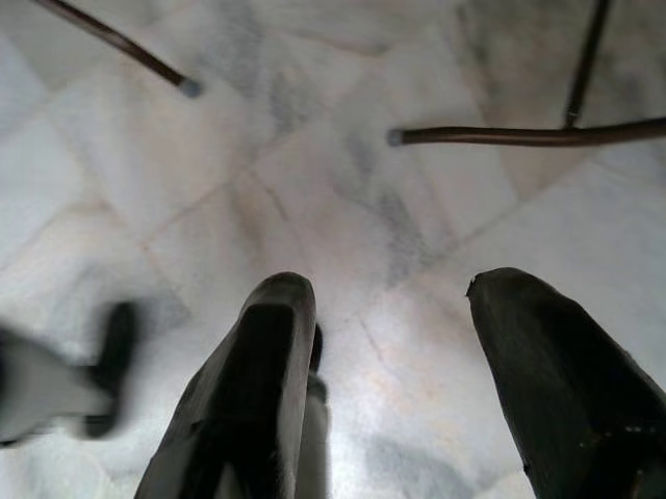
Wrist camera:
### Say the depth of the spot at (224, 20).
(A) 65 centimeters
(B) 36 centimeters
(A)

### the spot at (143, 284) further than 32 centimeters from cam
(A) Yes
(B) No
(A)

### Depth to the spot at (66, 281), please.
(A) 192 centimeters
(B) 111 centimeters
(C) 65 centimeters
(C)

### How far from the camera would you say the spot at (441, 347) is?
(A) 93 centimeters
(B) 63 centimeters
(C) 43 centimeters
(B)

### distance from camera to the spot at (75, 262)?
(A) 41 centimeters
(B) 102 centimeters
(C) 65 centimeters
(C)

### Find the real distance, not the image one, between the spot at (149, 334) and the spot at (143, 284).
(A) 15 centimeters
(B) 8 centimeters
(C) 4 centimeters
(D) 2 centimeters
(B)

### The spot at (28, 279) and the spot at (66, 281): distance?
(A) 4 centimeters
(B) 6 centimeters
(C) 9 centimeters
(B)

